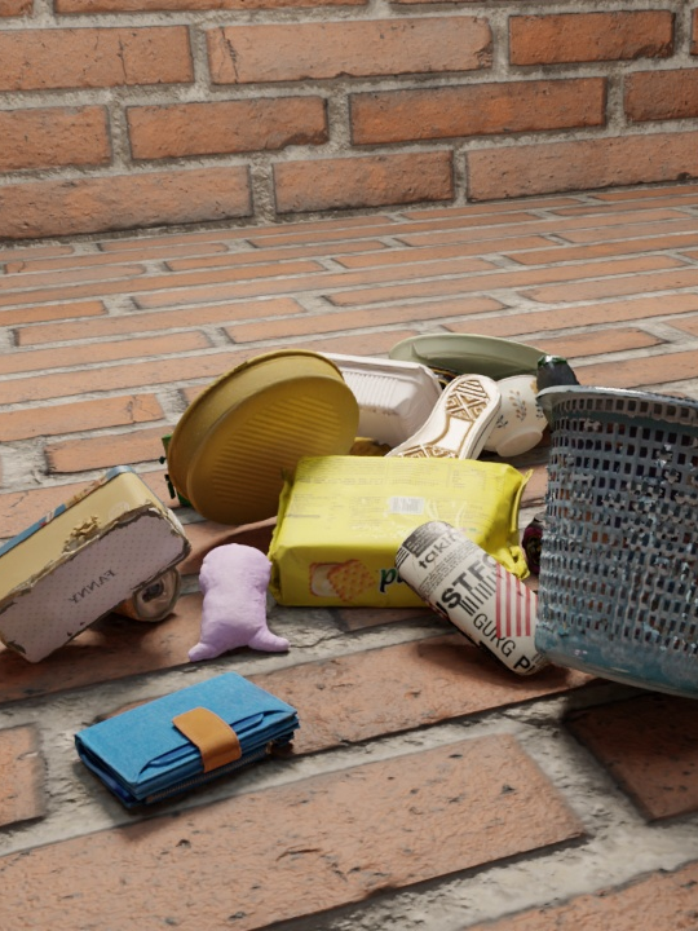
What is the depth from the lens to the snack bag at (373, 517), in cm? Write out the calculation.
Edges: (272, 532), (520, 532)
True size across the view ≈ 22.8 cm
Size in the image = 520 − 272 = 248 px
Focal length ≈ 1190 px
Depth = focal length × true size ÷ size in the image = 1190 × 22.8 ÷ 248 = 109.4 cm
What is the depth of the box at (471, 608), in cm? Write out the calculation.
Edges: (402, 543), (548, 663)
True size across the view ≈ 15.4 cm
Size in the image = √((548 − 402)² + (663 − 543)²) = 189 px
Depth = focal length × true size ÷ size in the image = 1190 × 15.4 ÷ 189 = 97.0 cm
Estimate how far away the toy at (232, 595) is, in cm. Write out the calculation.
Edges: (232, 543), (232, 650)
True size across the view ≈ 9.1 cm
Size in the image = 650 − 543 = 107 px
Depth = focal length × true size ÷ size in the image = 1190 × 9.1 ÷ 107 = 101.2 cm
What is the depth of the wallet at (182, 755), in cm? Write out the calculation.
Edges: (97, 776), (282, 700)
True size across the view ≈ 14.3 cm
Size in the image = √((282 − 97)² + (776 − 700)²) = 200 px
Depth = focal length × true size ÷ size in the image = 1190 × 14.3 ÷ 200 = 85.1 cm
